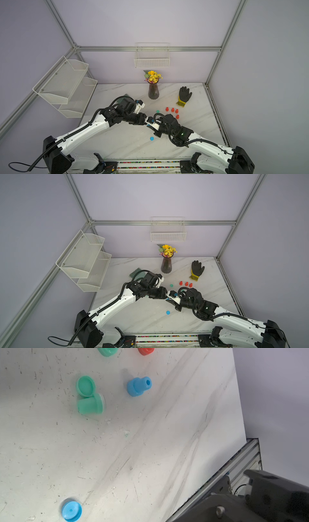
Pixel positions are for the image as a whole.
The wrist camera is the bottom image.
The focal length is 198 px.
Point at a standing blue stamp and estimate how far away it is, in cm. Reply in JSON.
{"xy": [138, 386], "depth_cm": 30.8}
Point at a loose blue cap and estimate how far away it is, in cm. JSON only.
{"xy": [71, 511], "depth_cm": 27.1}
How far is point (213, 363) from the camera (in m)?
0.47
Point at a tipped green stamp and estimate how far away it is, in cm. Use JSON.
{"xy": [91, 405], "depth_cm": 26.5}
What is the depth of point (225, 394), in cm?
51.1
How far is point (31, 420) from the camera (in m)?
0.24
